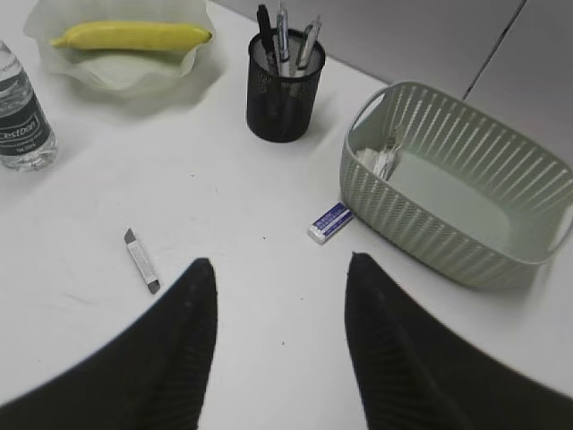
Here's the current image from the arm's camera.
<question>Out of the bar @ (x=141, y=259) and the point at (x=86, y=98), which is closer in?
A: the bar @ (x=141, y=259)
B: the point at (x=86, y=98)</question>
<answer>A</answer>
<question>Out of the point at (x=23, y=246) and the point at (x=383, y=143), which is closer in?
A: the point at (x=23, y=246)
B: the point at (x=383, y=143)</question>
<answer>A</answer>
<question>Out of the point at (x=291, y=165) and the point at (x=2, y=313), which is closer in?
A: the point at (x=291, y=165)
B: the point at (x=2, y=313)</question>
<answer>B</answer>
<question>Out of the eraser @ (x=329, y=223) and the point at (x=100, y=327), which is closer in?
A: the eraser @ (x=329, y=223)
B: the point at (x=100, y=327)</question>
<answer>B</answer>
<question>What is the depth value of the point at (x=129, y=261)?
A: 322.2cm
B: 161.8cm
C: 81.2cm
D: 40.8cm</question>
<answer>D</answer>
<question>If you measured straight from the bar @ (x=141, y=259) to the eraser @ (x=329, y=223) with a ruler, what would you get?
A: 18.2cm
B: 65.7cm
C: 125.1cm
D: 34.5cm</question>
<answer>A</answer>
